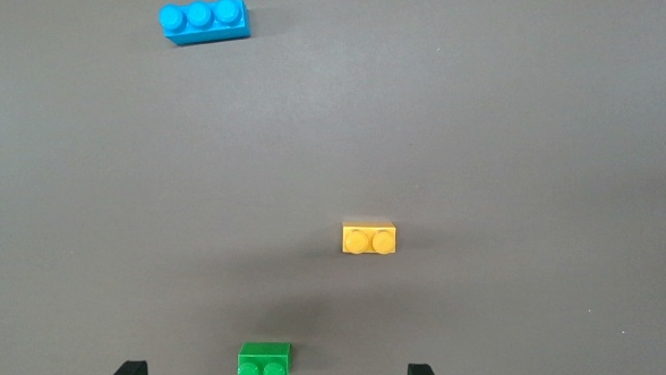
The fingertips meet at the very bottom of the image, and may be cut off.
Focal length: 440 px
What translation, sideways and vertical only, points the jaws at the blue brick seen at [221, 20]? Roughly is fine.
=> left by 85 mm, up by 240 mm
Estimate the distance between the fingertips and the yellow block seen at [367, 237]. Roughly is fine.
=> 359 mm
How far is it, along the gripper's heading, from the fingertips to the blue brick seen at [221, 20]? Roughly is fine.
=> 343 mm
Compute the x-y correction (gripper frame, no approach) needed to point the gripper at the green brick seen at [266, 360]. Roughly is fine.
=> left by 40 mm, down by 161 mm
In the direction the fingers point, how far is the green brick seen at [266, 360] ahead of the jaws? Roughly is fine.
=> 367 mm
